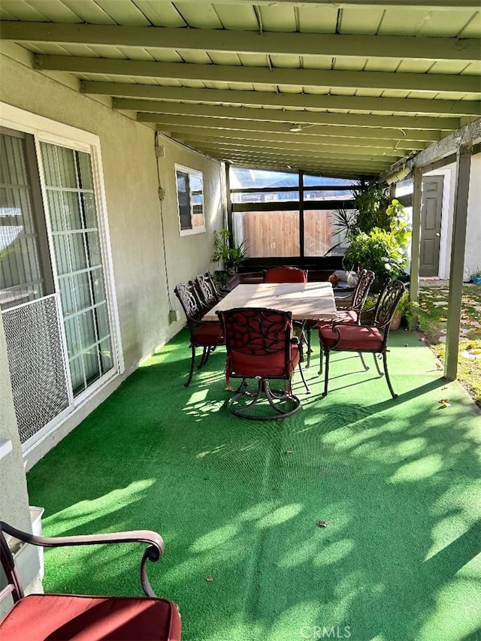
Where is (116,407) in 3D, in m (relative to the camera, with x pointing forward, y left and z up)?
(3.77, 1.03, -0.73)

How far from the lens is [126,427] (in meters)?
3.42

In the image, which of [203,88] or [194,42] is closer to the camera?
[194,42]

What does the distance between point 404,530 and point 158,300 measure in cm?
388

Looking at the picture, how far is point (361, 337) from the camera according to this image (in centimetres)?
379

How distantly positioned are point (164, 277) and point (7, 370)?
3998 millimetres

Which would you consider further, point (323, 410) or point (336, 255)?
point (336, 255)

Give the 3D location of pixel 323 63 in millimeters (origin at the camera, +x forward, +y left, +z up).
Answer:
(2744, -503, 1558)

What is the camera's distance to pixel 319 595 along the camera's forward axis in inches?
72.9

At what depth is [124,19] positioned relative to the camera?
2.36 metres

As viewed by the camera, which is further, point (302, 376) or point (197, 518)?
point (302, 376)

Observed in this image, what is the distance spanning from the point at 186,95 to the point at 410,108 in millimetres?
1715

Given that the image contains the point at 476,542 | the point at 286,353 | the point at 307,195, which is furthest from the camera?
the point at 307,195

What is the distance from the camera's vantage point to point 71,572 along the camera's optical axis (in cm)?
204

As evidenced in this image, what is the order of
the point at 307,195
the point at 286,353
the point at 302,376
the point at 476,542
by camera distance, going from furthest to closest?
the point at 307,195 > the point at 302,376 > the point at 286,353 > the point at 476,542

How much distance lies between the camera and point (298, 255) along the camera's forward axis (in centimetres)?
976

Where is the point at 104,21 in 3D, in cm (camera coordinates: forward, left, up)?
(241, 72, 159)

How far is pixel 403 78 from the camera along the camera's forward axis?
2.74 metres

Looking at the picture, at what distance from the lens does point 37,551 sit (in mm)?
1783

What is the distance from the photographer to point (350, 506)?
2.40 m

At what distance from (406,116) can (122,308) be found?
10.0ft

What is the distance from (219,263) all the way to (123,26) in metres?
6.36

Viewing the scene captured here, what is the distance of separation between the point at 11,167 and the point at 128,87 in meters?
1.32
